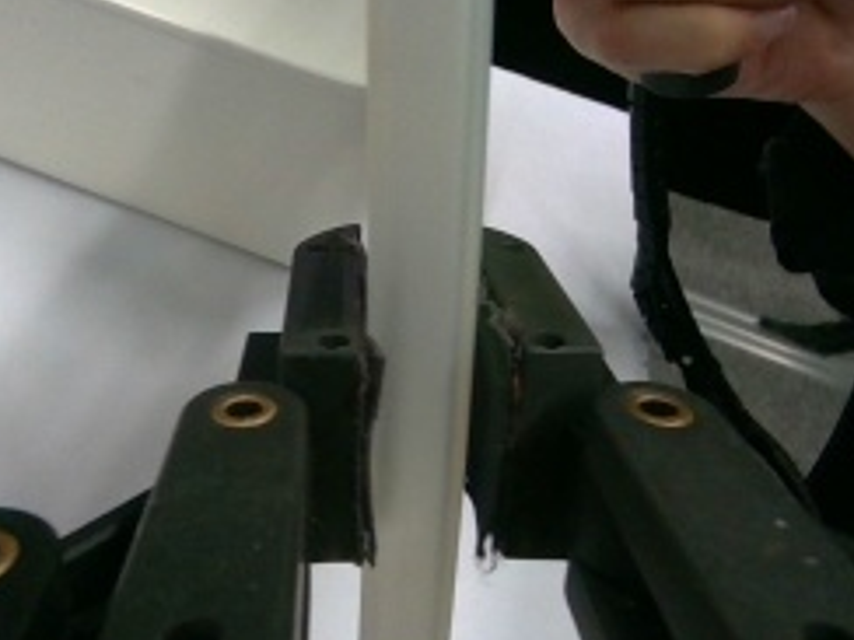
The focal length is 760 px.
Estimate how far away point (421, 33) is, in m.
0.069
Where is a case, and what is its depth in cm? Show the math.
Position in the image: (428, 250)
Edges: (370, 261), (479, 262)
Apparent size = √((479 − 370)² + (262 − 261)²) = 109 px
Actual size ≈ 1.1 cm
Depth = focal length × actual size ÷ apparent size = 760 × 1.1 ÷ 109 = 7.7 cm
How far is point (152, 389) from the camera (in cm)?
25.8
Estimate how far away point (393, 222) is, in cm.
7.6
